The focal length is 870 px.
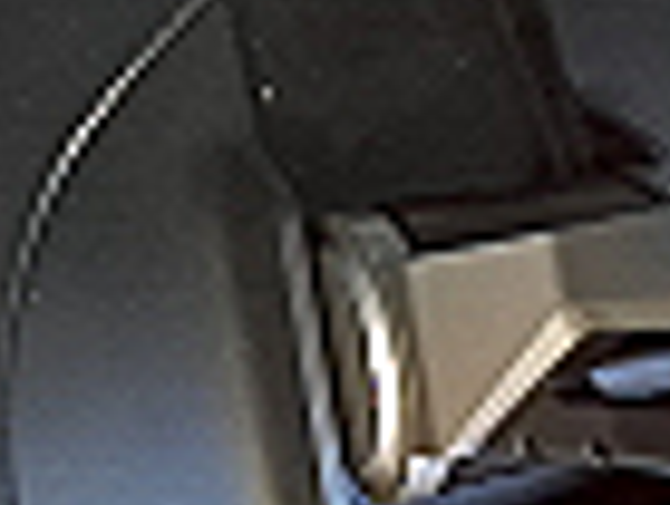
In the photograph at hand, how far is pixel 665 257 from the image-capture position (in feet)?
0.729

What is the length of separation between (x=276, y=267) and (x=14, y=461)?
0.144 meters

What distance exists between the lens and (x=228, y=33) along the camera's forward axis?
44.7 centimetres

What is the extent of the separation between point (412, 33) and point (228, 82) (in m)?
0.135

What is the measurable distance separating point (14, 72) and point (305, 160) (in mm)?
156

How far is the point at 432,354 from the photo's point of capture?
31.6cm

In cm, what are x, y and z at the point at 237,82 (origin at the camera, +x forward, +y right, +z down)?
(44.3, -5.0, -8.8)

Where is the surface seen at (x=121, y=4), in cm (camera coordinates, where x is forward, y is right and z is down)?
(43.4, -10.9, -12.7)

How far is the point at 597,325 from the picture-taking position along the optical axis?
0.252m

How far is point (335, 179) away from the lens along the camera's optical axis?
1.550 ft

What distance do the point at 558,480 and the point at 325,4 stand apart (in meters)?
0.299

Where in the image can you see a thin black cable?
(92, 131)

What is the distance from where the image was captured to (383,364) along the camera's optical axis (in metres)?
0.338

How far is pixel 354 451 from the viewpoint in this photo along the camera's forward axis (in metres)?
0.382

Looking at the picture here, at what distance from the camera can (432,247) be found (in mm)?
356
